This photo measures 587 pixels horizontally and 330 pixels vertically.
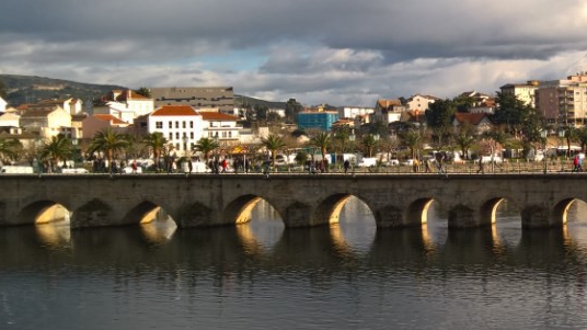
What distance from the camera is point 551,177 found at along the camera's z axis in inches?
2480

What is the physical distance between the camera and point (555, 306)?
40458 mm

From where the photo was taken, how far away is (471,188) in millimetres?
66195

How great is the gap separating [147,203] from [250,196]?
980 cm

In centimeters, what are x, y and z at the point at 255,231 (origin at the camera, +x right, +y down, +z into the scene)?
(-286, 535, 7551)

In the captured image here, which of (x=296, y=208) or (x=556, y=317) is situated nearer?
(x=556, y=317)

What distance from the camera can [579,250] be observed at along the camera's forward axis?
5594cm

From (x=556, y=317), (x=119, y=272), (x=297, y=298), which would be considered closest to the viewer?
(x=556, y=317)

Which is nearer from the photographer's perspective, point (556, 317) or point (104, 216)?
point (556, 317)

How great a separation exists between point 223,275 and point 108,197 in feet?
90.1

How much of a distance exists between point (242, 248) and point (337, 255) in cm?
872

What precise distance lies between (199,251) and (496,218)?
25.7 m

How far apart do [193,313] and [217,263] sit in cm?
1506

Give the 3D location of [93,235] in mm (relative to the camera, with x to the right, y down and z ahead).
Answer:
(-15577, 5570, 77298)

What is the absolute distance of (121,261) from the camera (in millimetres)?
62961

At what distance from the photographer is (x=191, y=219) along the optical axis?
76.9m

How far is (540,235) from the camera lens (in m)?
62.9

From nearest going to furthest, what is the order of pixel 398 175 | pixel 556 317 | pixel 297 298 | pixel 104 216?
pixel 556 317, pixel 297 298, pixel 398 175, pixel 104 216

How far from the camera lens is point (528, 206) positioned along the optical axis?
64.4m

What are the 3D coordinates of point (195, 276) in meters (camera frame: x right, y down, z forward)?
(-5.49, 6.45, 55.12)

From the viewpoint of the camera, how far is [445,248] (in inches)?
2372

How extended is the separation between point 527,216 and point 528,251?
8219mm
